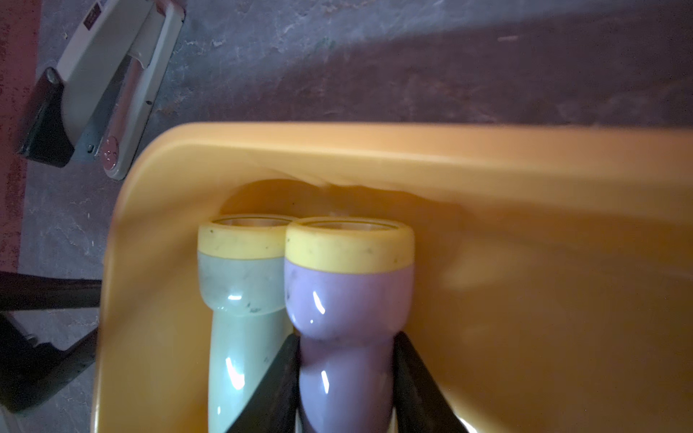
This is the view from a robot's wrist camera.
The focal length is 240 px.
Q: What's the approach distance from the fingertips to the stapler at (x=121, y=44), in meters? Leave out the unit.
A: 0.139
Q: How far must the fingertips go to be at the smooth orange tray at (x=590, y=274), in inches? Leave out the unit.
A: 3.4
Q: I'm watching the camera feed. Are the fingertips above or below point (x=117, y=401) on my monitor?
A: above
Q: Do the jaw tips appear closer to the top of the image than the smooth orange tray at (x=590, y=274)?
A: no
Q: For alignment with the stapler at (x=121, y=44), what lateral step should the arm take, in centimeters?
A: left 15.8
